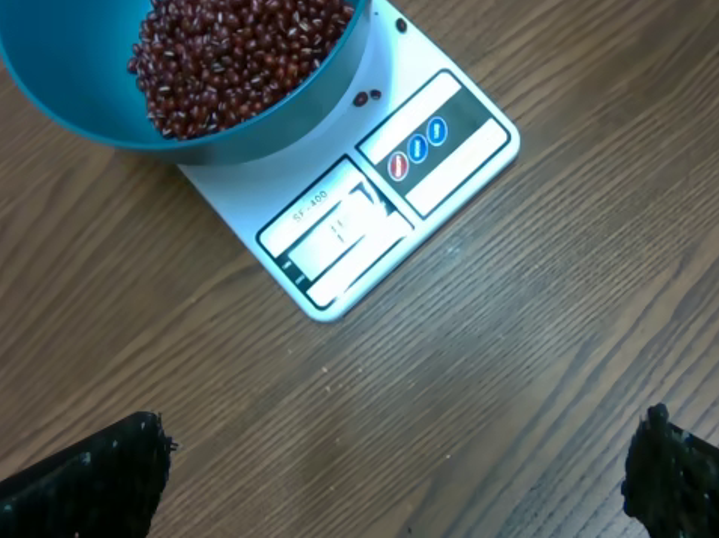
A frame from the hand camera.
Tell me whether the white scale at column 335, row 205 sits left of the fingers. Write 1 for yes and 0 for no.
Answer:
1
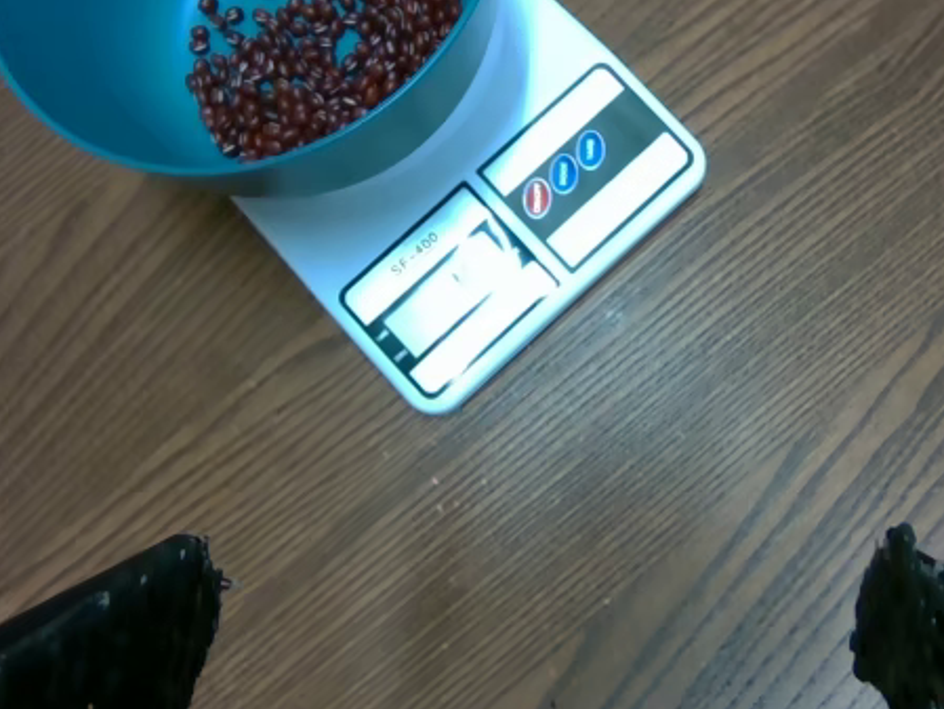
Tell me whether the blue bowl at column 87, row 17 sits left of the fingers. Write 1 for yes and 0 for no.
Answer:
1
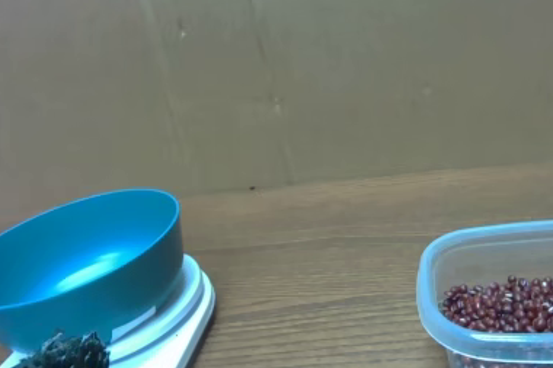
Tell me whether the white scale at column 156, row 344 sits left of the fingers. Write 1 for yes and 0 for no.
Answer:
1
